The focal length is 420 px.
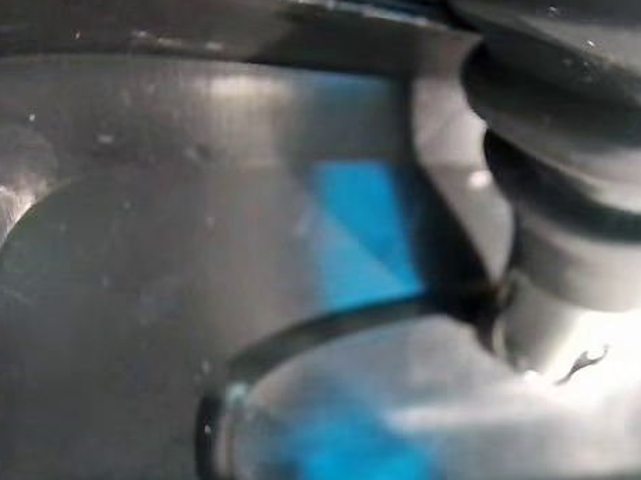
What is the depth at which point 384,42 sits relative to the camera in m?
0.069

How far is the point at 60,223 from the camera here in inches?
3.28

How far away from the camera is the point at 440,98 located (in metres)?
0.086

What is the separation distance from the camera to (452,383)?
0.338 ft

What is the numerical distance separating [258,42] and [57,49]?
0.030m

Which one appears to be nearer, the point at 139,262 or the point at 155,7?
the point at 155,7

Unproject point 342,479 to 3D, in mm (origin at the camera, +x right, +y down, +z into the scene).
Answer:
(6, 60, 104)

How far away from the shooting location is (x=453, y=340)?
0.332ft

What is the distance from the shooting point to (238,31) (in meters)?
0.065

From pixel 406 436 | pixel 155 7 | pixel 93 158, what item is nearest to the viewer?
pixel 155 7

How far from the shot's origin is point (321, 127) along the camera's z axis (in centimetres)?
8.7

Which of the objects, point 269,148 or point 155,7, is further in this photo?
point 269,148

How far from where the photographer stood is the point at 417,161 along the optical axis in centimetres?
9.2

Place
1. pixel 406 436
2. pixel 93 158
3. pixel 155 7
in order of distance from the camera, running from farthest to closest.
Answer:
pixel 406 436 > pixel 93 158 > pixel 155 7

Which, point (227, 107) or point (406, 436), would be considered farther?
point (406, 436)

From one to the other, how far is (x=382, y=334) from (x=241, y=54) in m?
0.065

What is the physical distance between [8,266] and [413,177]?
7.9 cm

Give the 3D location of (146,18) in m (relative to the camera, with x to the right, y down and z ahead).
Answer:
(-0.023, -0.029, 0.061)

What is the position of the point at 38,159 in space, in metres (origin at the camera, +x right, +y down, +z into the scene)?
(-0.047, -0.013, 0.079)

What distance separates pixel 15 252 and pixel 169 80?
0.041 m

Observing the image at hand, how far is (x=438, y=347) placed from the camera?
101 mm

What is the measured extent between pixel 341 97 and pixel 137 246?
5.0 cm
